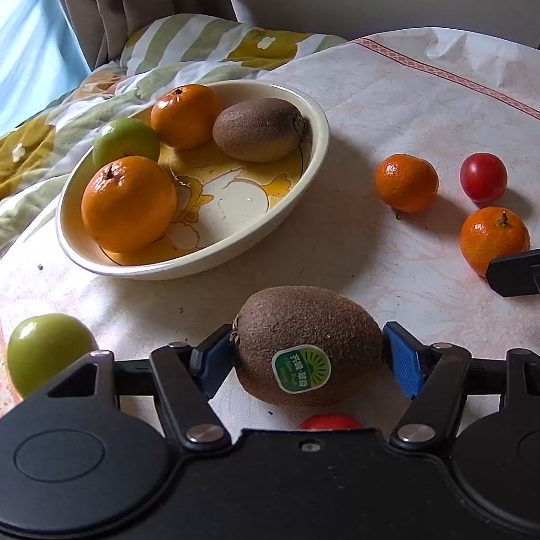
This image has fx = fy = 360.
### Using the wrist camera's axes, express the position of the brown fuzzy stickered kiwi near x=293, y=335 relative to the bowl near x=232, y=203 as left/right, up/down and forward/back distances. Roughly is fine.
right by 44 millimetres, then down by 59 millimetres, then back by 103 millimetres

### depth check: moving the brown fuzzy stickered kiwi to the green apple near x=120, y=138, does it go closer to the camera or farther from it?
farther

### Does the brown fuzzy stickered kiwi come in narrower than 30 millimetres? Return a boolean.
false

### Compared to the brown fuzzy stickered kiwi, does the green apple lie to the left or the right in this wrist-camera image?
left

### quick one: in the image, would the brown fuzzy stickered kiwi go down or up to get to the green apple?
up

